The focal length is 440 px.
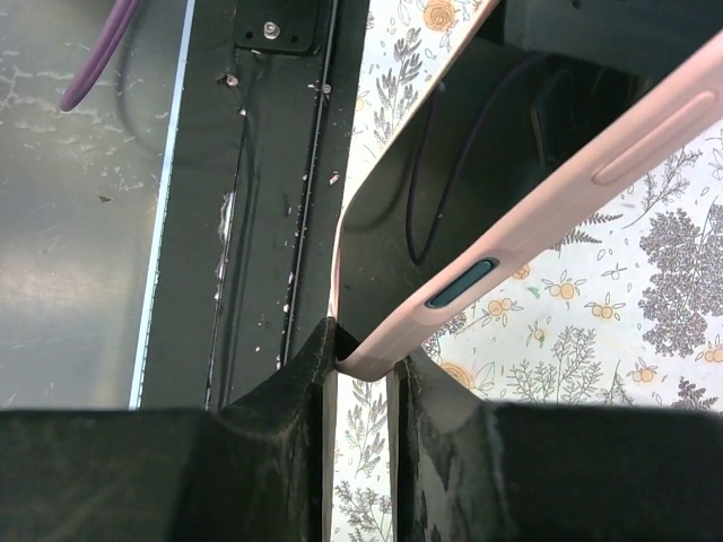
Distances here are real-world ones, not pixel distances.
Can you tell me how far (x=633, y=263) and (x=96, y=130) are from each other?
0.48 meters

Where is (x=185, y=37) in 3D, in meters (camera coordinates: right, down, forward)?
(-0.160, -0.211, 0.389)

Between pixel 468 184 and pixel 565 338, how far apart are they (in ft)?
1.03

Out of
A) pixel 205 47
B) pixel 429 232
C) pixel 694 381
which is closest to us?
pixel 429 232

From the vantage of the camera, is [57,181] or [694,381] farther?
[57,181]

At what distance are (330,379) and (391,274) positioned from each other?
0.03m

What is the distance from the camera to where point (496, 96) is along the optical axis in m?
0.10

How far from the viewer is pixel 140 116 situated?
391 millimetres

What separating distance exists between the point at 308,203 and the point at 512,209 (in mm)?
317

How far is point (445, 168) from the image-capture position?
0.361 ft

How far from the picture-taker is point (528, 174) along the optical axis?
0.08 meters

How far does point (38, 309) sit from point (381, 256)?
0.41 metres

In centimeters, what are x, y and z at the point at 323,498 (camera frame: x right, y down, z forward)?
(-0.8, 4.0, 8.0)

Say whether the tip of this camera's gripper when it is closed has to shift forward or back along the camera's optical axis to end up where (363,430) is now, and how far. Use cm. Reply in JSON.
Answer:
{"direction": "forward", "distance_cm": 22.7}

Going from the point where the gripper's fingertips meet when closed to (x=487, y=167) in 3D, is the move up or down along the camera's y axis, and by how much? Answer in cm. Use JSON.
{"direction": "up", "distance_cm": 4.2}

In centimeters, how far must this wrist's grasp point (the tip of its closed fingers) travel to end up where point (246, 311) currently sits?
25.5

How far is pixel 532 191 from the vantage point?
0.08 m

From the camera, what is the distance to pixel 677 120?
0.07 metres

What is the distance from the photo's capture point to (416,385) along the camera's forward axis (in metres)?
0.09

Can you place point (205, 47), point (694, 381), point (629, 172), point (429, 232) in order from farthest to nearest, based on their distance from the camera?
point (205, 47) → point (694, 381) → point (429, 232) → point (629, 172)

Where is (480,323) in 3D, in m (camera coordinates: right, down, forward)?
(0.096, 0.040, 0.371)

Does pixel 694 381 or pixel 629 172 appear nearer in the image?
pixel 629 172

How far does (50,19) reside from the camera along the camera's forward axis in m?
0.40

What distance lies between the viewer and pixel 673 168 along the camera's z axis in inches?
14.27

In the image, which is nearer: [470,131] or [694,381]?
[470,131]

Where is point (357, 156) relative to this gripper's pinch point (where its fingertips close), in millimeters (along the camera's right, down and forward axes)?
(-5, -122, 230)

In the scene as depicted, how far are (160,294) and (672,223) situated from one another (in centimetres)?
43.8
